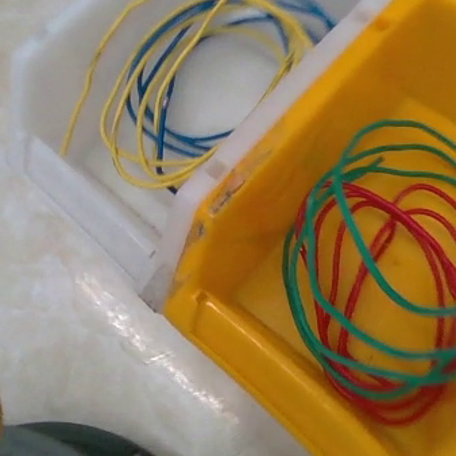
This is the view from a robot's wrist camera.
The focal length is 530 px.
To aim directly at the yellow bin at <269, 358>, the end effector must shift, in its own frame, down.
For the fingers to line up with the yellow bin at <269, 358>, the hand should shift 1.3 centimeters right.
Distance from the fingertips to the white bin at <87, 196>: 17.2 centimeters.
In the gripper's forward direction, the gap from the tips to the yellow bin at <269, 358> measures 8.8 centimeters.
